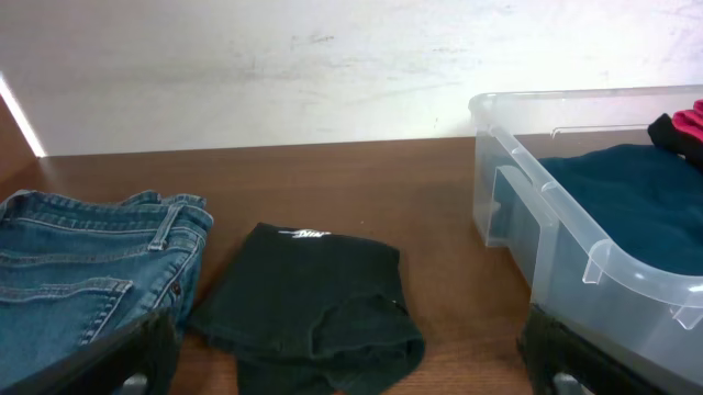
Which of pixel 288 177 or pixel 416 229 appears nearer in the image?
pixel 416 229

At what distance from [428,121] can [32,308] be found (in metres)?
0.551

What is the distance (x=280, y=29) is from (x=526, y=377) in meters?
0.523

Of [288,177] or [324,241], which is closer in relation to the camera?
[324,241]

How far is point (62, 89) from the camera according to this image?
0.552 meters

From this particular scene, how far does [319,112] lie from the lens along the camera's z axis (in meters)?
0.595

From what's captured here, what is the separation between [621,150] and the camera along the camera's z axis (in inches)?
14.13

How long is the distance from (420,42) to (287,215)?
33.4 cm

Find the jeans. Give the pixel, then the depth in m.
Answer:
(77, 264), 0.322 m

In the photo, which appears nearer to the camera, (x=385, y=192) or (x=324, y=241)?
(x=324, y=241)

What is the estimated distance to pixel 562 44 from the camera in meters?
0.551

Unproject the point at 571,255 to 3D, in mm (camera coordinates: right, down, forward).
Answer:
(123, 32, 202)

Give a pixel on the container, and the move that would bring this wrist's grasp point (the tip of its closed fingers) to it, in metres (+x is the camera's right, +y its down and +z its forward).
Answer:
(572,241), offset (0.121, -0.010, 0.100)

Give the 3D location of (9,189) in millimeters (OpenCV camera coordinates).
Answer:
(-505, -13, 515)

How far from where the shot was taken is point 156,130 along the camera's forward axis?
594 mm

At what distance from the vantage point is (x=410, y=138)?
627 millimetres

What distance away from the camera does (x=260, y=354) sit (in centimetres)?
25.2

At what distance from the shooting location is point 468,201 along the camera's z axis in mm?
457

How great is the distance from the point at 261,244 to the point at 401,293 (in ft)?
0.456
